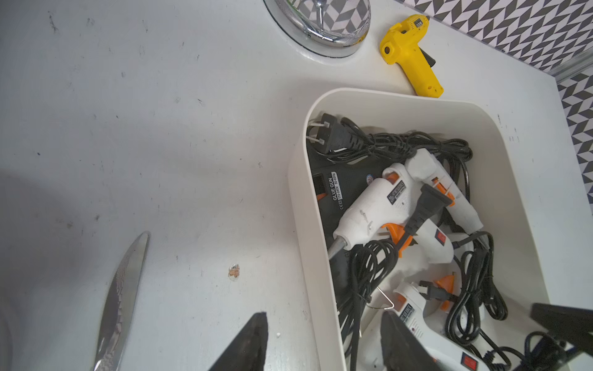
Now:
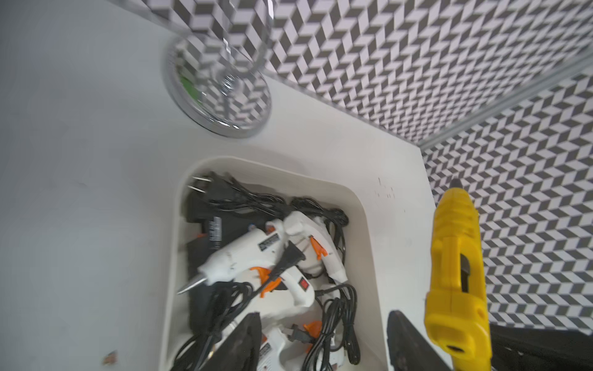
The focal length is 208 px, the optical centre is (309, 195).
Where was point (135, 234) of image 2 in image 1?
[245, 153]
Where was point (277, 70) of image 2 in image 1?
out of view
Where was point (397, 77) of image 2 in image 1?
out of view
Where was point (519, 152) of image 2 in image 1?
out of view
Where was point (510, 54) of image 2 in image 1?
out of view
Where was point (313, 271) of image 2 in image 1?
[435, 218]
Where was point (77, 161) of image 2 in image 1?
[190, 75]
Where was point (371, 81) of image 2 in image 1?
out of view
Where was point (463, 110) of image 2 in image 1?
out of view
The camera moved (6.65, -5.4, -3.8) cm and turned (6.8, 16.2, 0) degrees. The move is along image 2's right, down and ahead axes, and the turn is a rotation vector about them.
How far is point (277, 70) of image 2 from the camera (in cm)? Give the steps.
Match in image 1: out of view, so can't triangulate
Estimated depth ≈ 42.3 cm
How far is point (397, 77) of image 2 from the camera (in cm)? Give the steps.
Match in image 1: out of view, so can't triangulate
Estimated depth ≈ 51.0 cm
